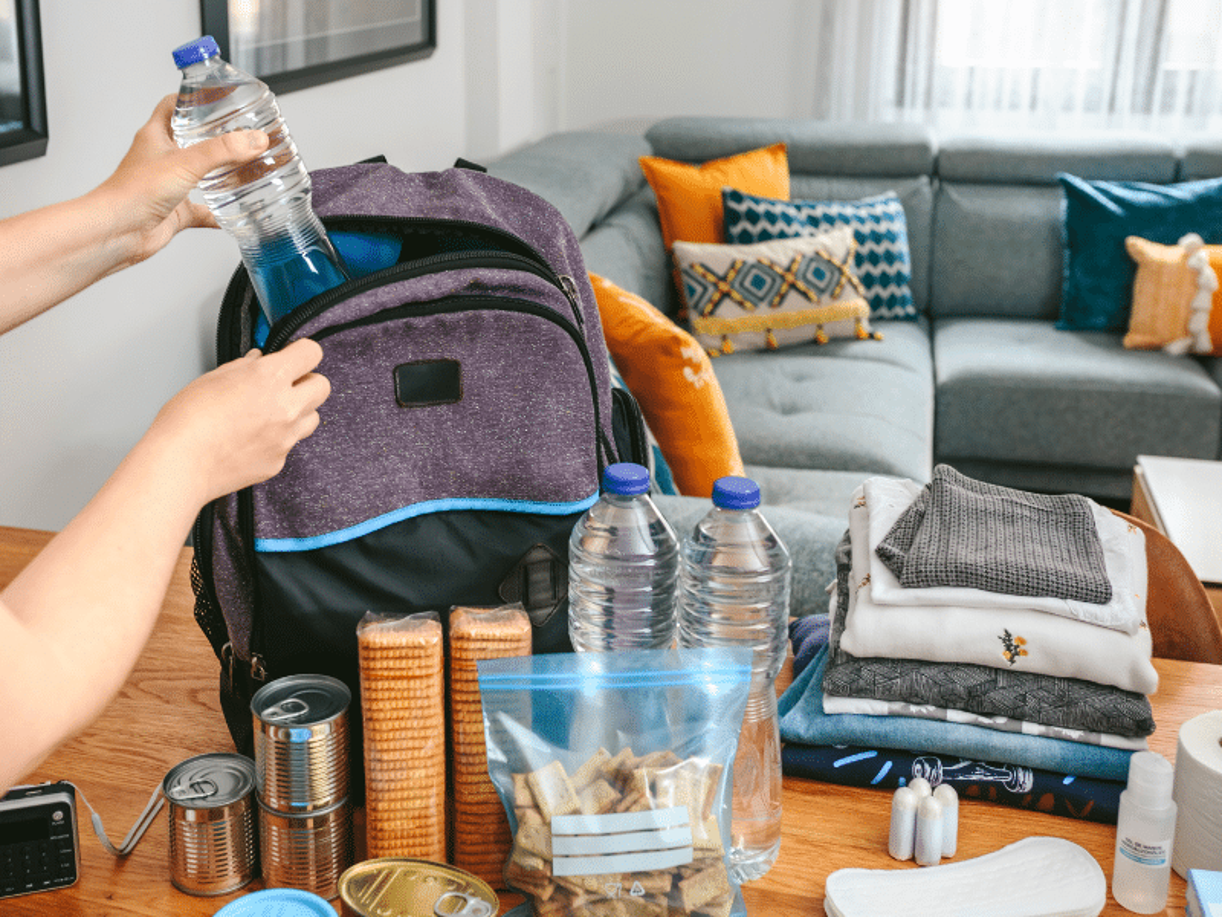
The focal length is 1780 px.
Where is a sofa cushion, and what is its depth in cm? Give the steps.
Pixel: (801, 142)
Opposite edges: (645, 133), (935, 152)
Size in pixels = sqrt((935 - 645)^2 + (152 - 133)^2) = 291 px
True size: about 56.3 cm
Distance from the camera = focal length * true size / size in pixels = 1780 * 56.3 / 291 = 344.4 cm
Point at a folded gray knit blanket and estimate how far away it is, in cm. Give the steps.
Pixel: (976, 682)
Opposite edges: (830, 642), (1154, 728)
Size in pixels = sqrt((1154 - 830)^2 + (728 - 642)^2) = 335 px
True size: about 22.9 cm
Distance from the camera = focal length * true size / size in pixels = 1780 * 22.9 / 335 = 121.7 cm
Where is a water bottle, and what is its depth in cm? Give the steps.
Pixel: (743, 618)
Opposite edges: (727, 477), (761, 874)
Size in pixels = sqrt((761 - 727)^2 + (874 - 477)^2) = 398 px
True size: about 27.3 cm
Distance from the camera = focal length * true size / size in pixels = 1780 * 27.3 / 398 = 122.1 cm
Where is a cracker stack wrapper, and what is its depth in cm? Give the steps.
Pixel: (468, 738)
Opposite edges: (474, 873), (480, 610)
Size in pixels = sqrt((480 - 474)^2 + (873 - 610)^2) = 263 px
True size: about 16.6 cm
Distance from the camera = focal length * true size / size in pixels = 1780 * 16.6 / 263 = 112.3 cm
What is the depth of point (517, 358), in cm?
120.0
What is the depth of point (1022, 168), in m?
3.400
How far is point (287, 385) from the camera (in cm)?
102.9
